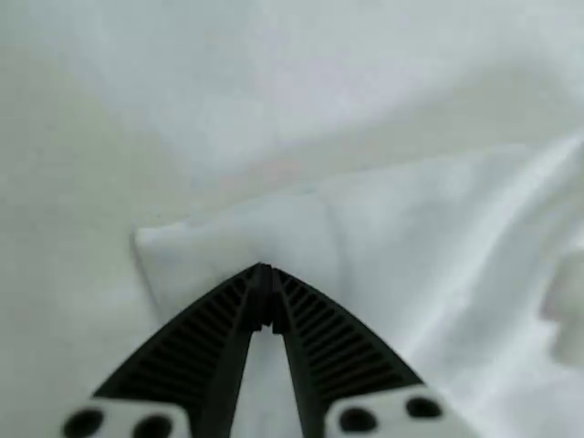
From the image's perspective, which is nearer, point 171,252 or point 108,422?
point 108,422

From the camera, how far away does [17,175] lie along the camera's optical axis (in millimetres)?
146

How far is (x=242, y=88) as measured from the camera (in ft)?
0.45

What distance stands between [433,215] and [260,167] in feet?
0.21

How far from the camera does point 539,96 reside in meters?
0.13

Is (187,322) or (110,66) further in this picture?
(110,66)

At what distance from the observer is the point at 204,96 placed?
13.8 cm

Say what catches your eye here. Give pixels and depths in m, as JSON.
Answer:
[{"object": "white shirt", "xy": [411, 247], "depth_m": 0.146}]

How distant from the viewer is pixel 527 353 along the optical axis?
0.16m

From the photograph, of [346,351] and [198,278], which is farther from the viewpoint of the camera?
[198,278]

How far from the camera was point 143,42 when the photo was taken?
13.5 cm

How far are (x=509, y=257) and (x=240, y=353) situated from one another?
0.10 meters

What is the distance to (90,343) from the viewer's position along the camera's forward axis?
16.1 centimetres

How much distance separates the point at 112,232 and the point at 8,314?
55mm

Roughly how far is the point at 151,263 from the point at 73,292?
3.3 centimetres

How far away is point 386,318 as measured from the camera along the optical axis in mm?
153

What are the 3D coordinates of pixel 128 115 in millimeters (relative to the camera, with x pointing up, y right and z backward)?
(35, -55, -140)

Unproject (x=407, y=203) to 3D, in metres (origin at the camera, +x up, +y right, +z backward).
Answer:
(0.005, 0.040, -0.143)
